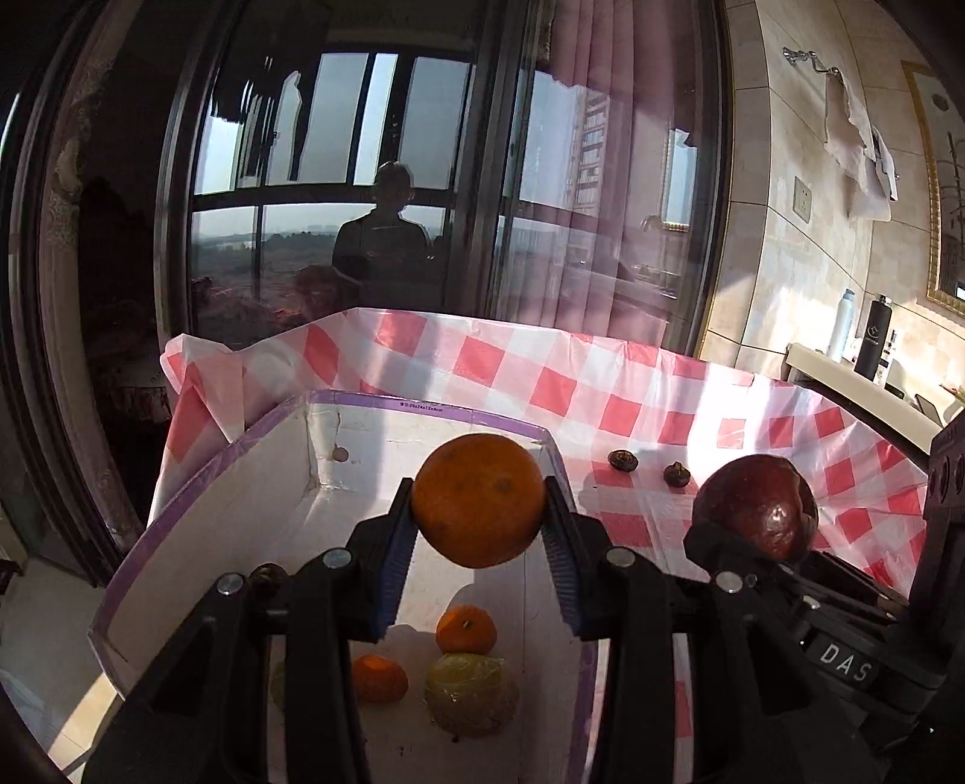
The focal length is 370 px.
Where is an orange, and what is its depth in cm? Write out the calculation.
Pixel: (477, 491)
Edge pixels: (419, 528), (540, 472)
Size in the image = √((540 - 419)² + (528 - 472)²) = 133 px
Physical size ≈ 3.9 cm
Distance from the camera = focal length × physical size / size in the image = 370 × 3.9 / 133 = 10.8 cm
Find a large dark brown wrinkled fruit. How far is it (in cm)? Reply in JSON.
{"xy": [759, 496], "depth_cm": 11.8}
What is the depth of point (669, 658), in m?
0.045
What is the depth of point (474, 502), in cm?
9.8
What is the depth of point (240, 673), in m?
0.041
